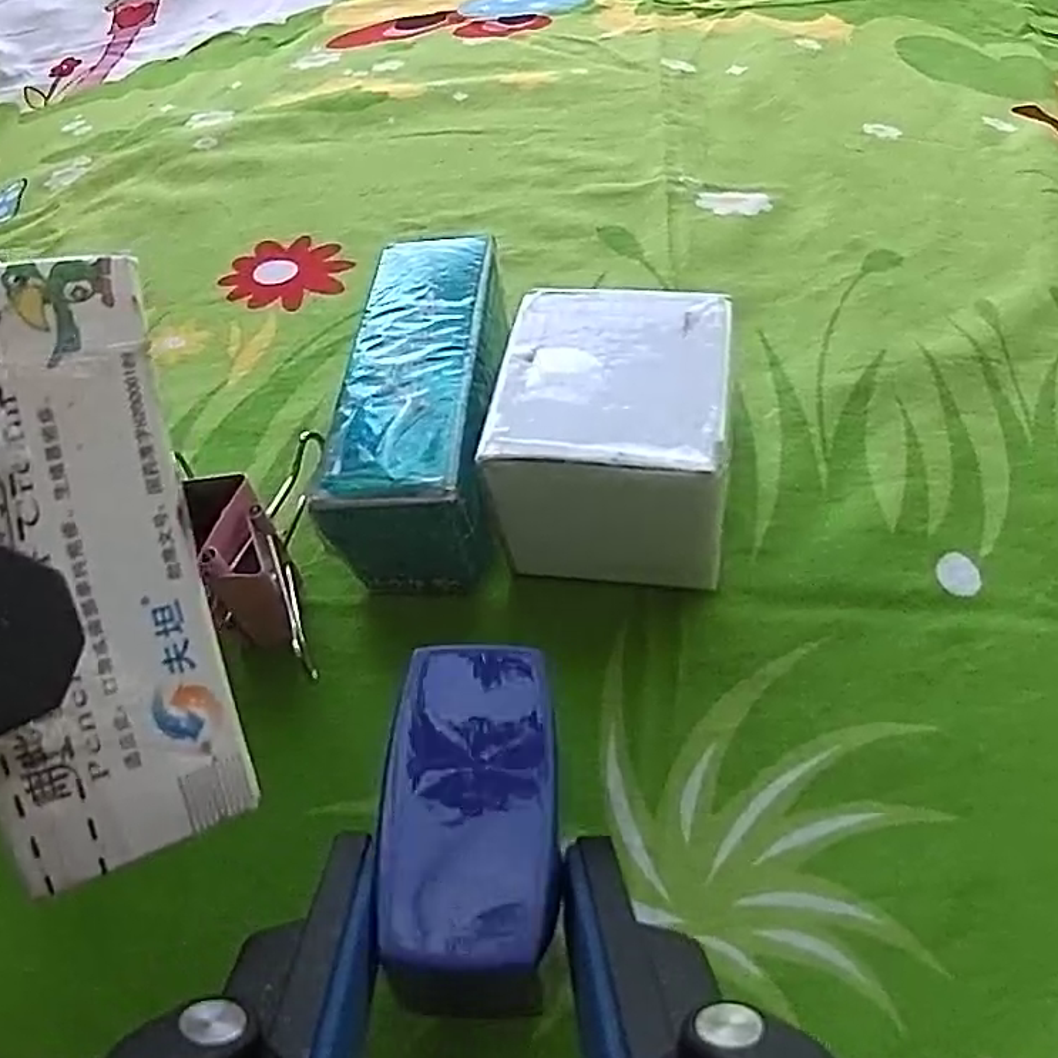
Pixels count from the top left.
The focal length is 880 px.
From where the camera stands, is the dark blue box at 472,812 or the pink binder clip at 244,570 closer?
Checking the dark blue box at 472,812 against the pink binder clip at 244,570, the one with less depth is the dark blue box.
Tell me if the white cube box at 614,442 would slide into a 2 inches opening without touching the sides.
Yes
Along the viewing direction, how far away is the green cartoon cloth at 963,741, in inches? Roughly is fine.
From the lens, the green cartoon cloth at 963,741 is about 5 inches away.
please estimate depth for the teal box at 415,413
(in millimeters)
Measured from the camera, the teal box at 415,413 is 151 millimeters away.
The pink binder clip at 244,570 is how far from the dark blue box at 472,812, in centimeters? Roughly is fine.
The estimated distance from the pink binder clip at 244,570 to the dark blue box at 472,812 is 7 centimeters.
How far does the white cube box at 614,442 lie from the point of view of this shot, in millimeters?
The camera is separated from the white cube box at 614,442 by 137 millimeters.
